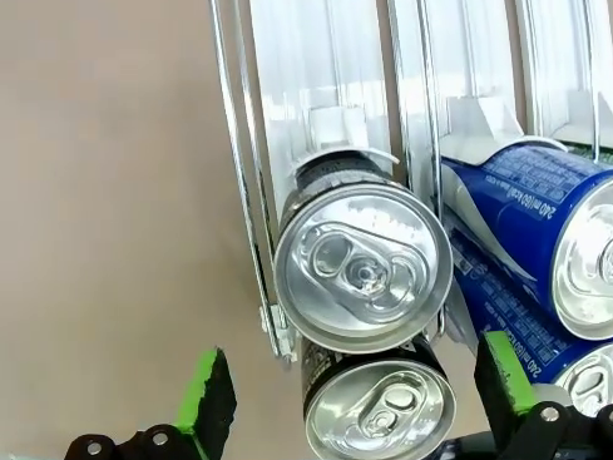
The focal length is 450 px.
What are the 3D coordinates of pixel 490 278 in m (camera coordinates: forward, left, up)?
(0.186, -0.080, -0.021)

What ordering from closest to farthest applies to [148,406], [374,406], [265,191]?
1. [374,406]
2. [265,191]
3. [148,406]

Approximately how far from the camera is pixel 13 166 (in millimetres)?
238

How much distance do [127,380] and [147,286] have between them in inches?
2.99

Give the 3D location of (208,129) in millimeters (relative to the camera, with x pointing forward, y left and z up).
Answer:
(236, 53, 54)

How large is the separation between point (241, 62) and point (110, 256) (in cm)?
13.6

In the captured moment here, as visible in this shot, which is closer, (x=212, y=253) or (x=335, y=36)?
(x=335, y=36)

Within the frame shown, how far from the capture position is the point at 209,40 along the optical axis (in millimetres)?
222

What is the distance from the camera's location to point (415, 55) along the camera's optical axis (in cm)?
22.1

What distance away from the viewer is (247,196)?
0.804 feet

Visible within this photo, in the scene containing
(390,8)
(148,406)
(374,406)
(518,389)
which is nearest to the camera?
(518,389)

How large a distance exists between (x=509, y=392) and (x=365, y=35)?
0.183m

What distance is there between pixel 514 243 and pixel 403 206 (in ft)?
0.139

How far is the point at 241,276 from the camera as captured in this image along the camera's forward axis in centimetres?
26.1

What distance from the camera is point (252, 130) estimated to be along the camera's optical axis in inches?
9.29

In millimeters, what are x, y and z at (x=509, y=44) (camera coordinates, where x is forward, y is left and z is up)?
(219, -112, 102)

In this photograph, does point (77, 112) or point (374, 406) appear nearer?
point (374, 406)

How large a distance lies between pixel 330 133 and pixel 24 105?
0.182m

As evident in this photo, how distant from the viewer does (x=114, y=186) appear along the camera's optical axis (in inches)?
9.59

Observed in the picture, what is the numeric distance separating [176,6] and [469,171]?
0.171 meters

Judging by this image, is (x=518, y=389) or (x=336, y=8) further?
(x=336, y=8)

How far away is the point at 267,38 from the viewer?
8.53 inches

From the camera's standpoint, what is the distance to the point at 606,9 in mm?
212
